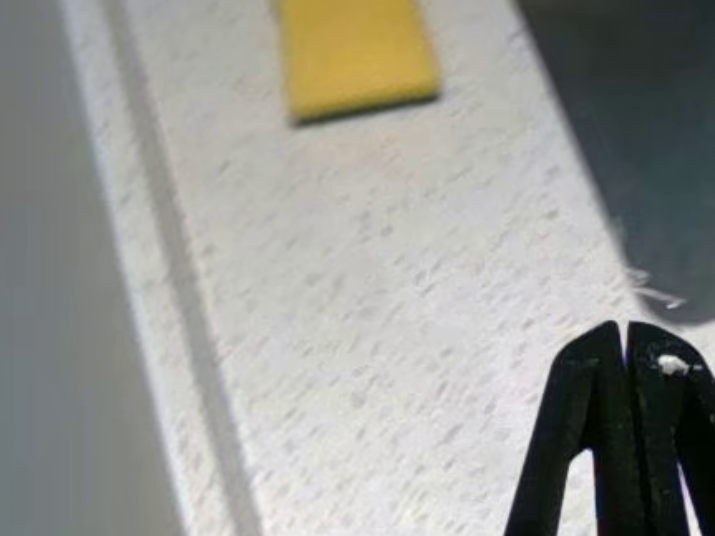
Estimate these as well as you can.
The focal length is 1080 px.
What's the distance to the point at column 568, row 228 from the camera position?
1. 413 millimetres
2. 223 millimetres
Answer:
1
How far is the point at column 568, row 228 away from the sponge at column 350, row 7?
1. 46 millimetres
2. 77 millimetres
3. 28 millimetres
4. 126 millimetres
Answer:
4
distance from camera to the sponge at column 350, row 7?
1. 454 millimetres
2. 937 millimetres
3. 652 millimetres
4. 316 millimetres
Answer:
1
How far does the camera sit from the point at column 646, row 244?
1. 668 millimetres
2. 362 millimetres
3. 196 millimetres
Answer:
1
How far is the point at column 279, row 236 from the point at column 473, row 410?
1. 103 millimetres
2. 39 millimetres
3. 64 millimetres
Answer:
1
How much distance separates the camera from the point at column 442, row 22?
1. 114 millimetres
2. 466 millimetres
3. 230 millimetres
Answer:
2
